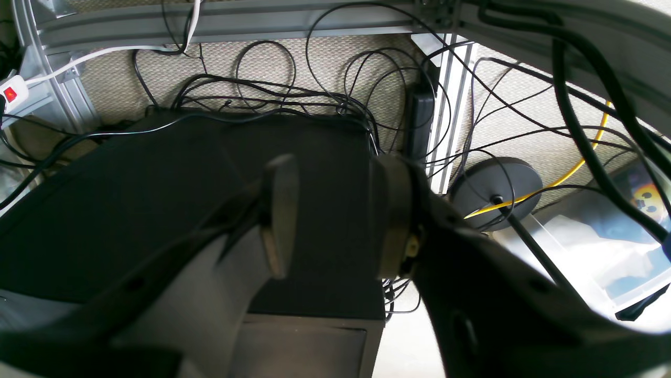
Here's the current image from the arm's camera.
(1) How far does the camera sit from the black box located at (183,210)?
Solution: about 0.352 m
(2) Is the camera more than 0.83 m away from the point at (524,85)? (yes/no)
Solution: no
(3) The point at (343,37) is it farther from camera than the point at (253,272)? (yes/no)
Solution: yes
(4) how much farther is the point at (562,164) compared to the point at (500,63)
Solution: about 0.120 m
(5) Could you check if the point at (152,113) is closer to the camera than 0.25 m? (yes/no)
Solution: no
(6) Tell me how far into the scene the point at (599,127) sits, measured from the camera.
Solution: about 0.608 m
